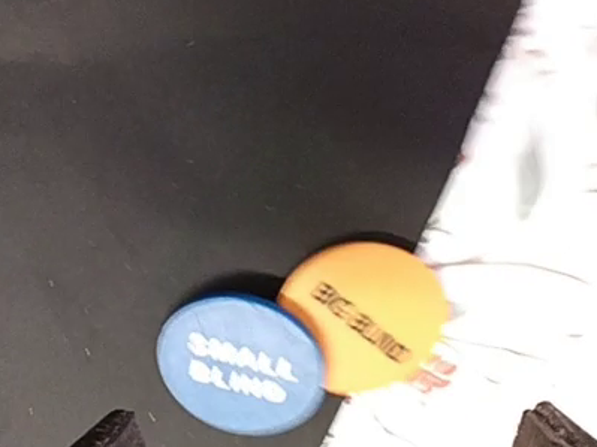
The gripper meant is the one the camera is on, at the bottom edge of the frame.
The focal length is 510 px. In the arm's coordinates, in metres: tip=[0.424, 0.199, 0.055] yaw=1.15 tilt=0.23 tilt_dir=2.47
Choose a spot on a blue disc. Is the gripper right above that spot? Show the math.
Blue disc: at (240, 364)
Where the gripper would land: (320, 338)
Offset right in the picture ≈ -0.022 m
Offset up in the picture ≈ -0.009 m
Picture right, in the arm's axes = (cos(yaw), sin(yaw)) = (cos(1.15), sin(1.15)) = (0.408, 0.913)
Picture up, in the arm's axes = (-sin(yaw), cos(yaw)) = (-0.913, 0.408)
Move = offset right * picture right + offset up * picture up = -0.022 * (0.408, 0.913) + (-0.009) * (-0.913, 0.408) = (-0.001, -0.024) m
Target = tip + move = (0.424, 0.199) + (-0.001, -0.024) = (0.423, 0.175) m
Length of the move = sqrt((-0.001)^2 + (-0.024)^2) = 0.024 m
Lined up (within 0.02 m)? 0.024 >= 0.02, so no
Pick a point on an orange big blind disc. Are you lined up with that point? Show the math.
Orange big blind disc: at (373, 304)
Where the gripper would land: (320, 338)
Offset right in the picture ≈ 0.015 m
Offset up in the picture ≈ 0.008 m
Picture right, in the arm's axes = (cos(yaw), sin(yaw)) = (cos(1.15), sin(1.15)) = (0.408, 0.913)
Picture up, in the arm's axes = (-sin(yaw), cos(yaw)) = (-0.913, 0.408)
Move = offset right * picture right + offset up * picture up = 0.015 * (0.408, 0.913) + 0.008 * (-0.913, 0.408) = (-0.001, 0.017) m
Target = tip + move = (0.424, 0.199) + (-0.001, 0.017) = (0.423, 0.216) m
Length of the move = sqrt((-0.001)^2 + 0.017^2) = 0.017 m
Lined up (within 0.02 m)? 0.017 < 0.02, so yes
